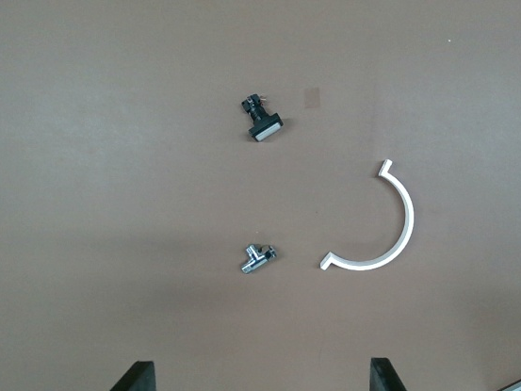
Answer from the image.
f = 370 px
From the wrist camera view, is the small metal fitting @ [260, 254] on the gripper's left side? yes
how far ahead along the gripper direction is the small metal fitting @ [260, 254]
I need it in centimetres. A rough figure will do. approximately 41 centimetres
